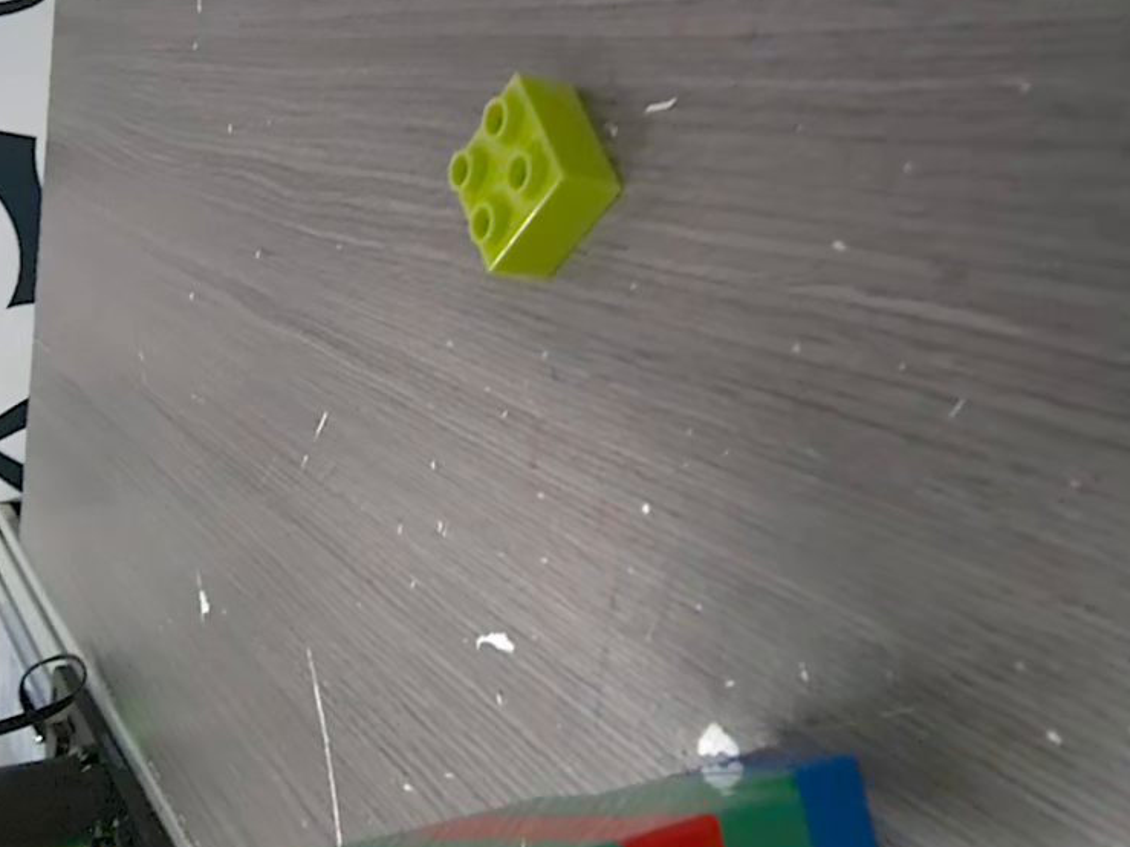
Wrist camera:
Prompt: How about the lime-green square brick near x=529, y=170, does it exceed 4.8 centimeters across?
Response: No

